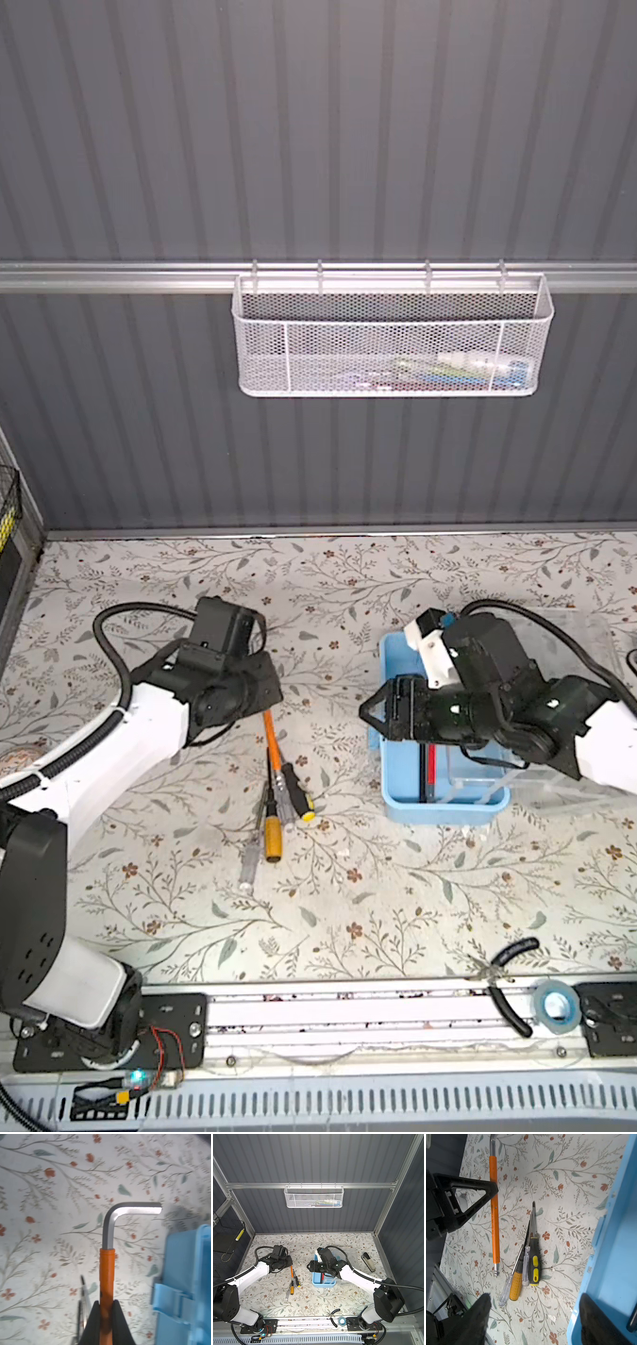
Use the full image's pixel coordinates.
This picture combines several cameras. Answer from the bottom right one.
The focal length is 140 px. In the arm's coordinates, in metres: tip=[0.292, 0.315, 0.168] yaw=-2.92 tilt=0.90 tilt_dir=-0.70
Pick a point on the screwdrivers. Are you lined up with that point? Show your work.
Screwdrivers: pixel (526, 1264)
Spot straight below the gripper: (578, 1281)
Offset right in the image ≈ -0.123 m
Offset up in the image ≈ 0.010 m
Image right, in the arm's axes = (cos(yaw), sin(yaw)) = (cos(-2.92), sin(-2.92)) = (-0.976, -0.220)
Image up, in the arm's axes = (-sin(yaw), cos(yaw)) = (0.220, -0.976)
Move = offset right * image right + offset up * image up = -0.123 * (-0.976, -0.220) + 0.010 * (0.220, -0.976) = (0.122, 0.017) m
Goal = tip + move = (0.292, 0.315) + (0.122, 0.017) = (0.414, 0.332) m
Length of the move = sqrt(0.122^2 + 0.017^2) = 0.123 m
Lined up (within 0.02 m)? 0.123 >= 0.02, so no
